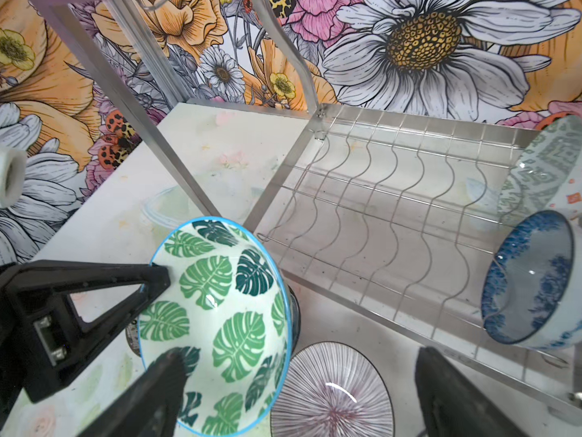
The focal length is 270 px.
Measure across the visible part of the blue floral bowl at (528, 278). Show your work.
Actual span ≈ 10.3 cm
Edges: (539, 350), (562, 214)
Apparent span = √((562 - 539)² + (350 - 214)²) = 138 px
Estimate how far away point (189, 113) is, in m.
0.709
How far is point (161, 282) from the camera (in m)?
0.197
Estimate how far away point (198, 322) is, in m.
0.215
